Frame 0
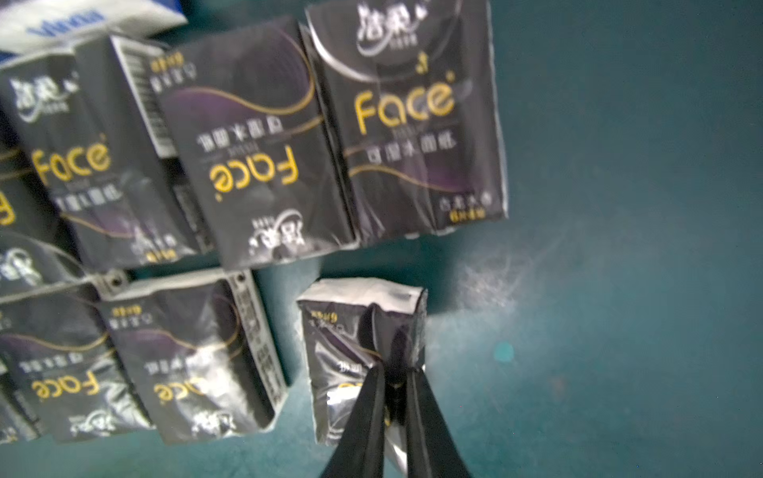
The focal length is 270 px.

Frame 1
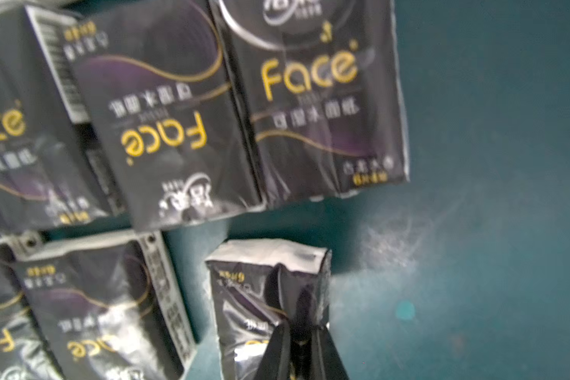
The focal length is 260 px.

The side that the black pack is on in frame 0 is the left.
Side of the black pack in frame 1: left.
